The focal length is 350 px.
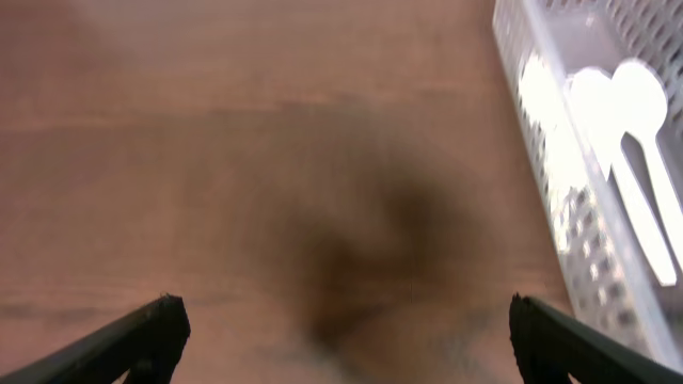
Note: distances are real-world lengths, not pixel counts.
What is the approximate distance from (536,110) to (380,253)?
15.9cm

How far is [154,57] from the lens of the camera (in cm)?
40.2

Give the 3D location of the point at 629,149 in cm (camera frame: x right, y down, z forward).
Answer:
(22.5, -3.3, 27.0)

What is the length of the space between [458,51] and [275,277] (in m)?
0.27

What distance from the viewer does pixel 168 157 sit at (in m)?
0.33

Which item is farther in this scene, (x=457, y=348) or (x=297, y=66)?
(x=297, y=66)

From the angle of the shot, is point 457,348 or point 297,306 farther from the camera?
point 297,306

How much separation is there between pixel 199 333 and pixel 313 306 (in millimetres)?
87

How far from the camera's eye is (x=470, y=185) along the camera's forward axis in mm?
278

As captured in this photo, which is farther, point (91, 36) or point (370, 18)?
point (91, 36)

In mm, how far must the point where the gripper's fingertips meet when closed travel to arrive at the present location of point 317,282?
169

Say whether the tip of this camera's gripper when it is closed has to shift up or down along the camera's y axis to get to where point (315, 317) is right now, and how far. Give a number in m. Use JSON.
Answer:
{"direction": "down", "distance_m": 0.056}

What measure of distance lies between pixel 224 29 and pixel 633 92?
0.42 meters

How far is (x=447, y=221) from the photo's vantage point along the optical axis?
0.27 m

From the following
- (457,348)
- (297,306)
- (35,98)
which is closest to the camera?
(457,348)

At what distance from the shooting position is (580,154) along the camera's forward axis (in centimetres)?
18.8

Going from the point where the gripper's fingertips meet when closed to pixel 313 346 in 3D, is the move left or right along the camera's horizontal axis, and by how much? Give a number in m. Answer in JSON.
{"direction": "left", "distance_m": 0.020}

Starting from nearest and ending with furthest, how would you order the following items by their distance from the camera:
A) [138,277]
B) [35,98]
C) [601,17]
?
[138,277], [601,17], [35,98]

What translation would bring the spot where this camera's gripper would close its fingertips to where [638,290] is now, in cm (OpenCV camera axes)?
(13.0, 1.0, 5.5)

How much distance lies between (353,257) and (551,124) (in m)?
0.17

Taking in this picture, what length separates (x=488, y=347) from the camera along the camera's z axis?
0.23 m

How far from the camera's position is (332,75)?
35.0 cm

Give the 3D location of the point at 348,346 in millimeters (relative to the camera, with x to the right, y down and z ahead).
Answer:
(3, 106, 238)

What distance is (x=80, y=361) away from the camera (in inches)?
2.38

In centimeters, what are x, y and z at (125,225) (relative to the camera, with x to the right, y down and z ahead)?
(-19.3, 3.0, 30.4)

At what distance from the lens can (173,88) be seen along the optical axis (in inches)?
14.72

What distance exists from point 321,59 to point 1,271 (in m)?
0.35
